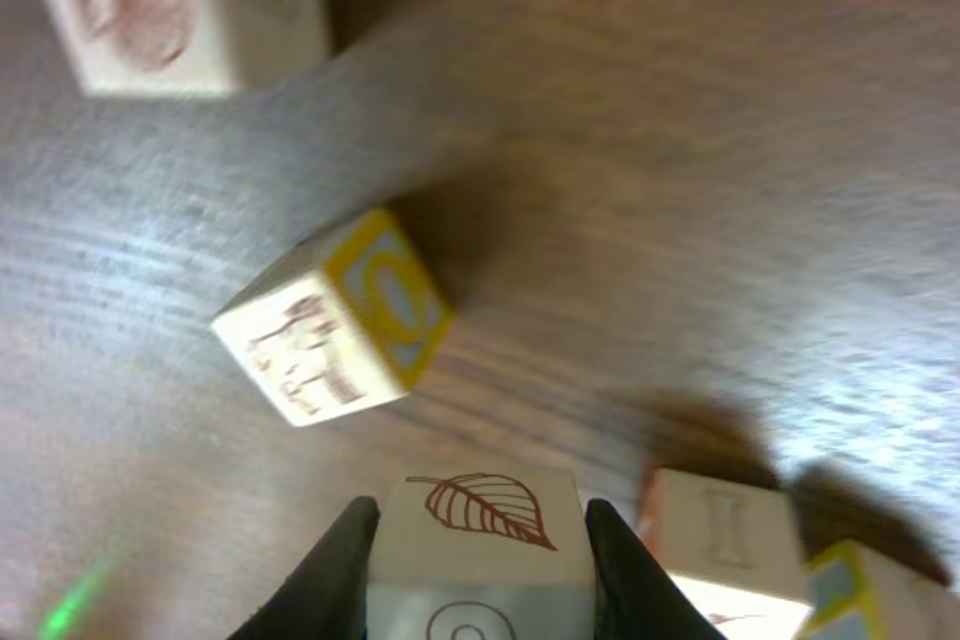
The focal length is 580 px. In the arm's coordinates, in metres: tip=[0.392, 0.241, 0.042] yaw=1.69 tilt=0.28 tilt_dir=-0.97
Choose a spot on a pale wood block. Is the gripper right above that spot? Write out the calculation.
Pale wood block: at (480, 560)
Going straight down, the gripper lands at: (529, 362)
Gap right in the image: about 0.005 m, after correcting for the viewing angle (in raw pixels, the point is left of the landing spot)
Gap up in the image: about 0.014 m, after correcting for the viewing angle (in raw pixels, the point is below the landing spot)
Image right, in the arm's axes = (cos(yaw), sin(yaw)) = (cos(1.69), sin(1.69)) = (-0.119, 0.993)
Image up, in the arm's axes = (-sin(yaw), cos(yaw)) = (-0.993, -0.119)
Move = gap right * image right + gap up * image up = 0.005 * (-0.119, 0.993) + 0.014 * (-0.993, -0.119) = (-0.014, 0.003) m
Goal = tip + move = (0.392, 0.241) + (-0.014, 0.003) = (0.378, 0.244) m
Length of the move = sqrt((-0.014)^2 + 0.003^2) = 0.014 m
Lined up (within 0.02 m)? 0.014 < 0.02, so yes
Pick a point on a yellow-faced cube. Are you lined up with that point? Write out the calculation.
Yellow-faced cube: at (880, 603)
Going straight down, the gripper lands at: (529, 362)
Gap right in the image: about 0.081 m
Gap up in the image: about -0.037 m
Image right, in the arm's axes = (cos(yaw), sin(yaw)) = (cos(1.69), sin(1.69)) = (-0.119, 0.993)
Image up, in the arm's axes = (-sin(yaw), cos(yaw)) = (-0.993, -0.119)
Move = gap right * image right + gap up * image up = 0.081 * (-0.119, 0.993) + (-0.037) * (-0.993, -0.119) = (0.027, 0.085) m
Goal = tip + move = (0.392, 0.241) + (0.027, 0.085) = (0.419, 0.326) m
Length of the move = sqrt(0.027^2 + 0.085^2) = 0.089 m
Lined up (within 0.02 m)? 0.089 >= 0.02, so no
